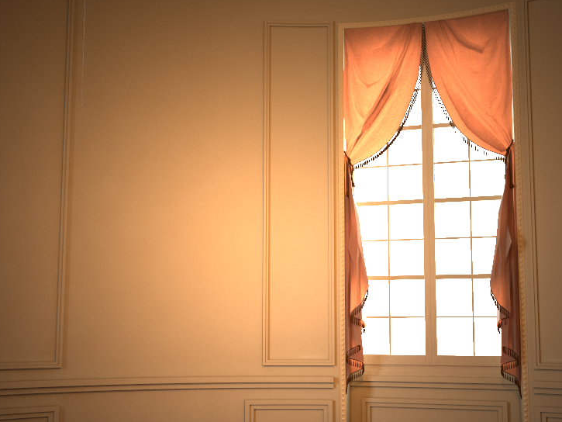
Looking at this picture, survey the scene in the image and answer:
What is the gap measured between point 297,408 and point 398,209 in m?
1.81

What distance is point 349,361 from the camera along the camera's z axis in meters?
5.29

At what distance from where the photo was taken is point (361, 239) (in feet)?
17.7

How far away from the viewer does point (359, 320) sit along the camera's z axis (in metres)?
5.32

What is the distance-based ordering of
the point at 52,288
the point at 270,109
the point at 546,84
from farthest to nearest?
the point at 270,109, the point at 546,84, the point at 52,288

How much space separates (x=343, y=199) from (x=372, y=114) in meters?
0.72

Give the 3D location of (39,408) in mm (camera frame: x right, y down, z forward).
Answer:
(-1675, 1368, 4669)

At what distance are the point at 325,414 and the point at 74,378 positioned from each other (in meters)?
1.91

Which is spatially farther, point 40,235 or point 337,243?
point 337,243

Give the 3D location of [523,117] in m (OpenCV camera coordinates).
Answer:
(1.83, -0.70, 5.27)

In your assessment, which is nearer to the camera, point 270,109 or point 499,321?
point 499,321

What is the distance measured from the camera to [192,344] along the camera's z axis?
524 cm

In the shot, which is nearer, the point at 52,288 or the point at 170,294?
the point at 52,288

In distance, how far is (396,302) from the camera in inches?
219

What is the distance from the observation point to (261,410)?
525 centimetres

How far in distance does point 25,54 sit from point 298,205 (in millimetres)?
2316

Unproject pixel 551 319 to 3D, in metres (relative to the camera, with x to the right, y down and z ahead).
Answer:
(1.95, 0.79, 4.93)

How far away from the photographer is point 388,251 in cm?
564

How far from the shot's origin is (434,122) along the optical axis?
18.8 feet

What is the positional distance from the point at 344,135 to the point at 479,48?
123 cm

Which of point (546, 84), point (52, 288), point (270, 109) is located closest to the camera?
point (52, 288)

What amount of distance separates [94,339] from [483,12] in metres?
3.90

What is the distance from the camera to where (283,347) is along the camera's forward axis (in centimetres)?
535
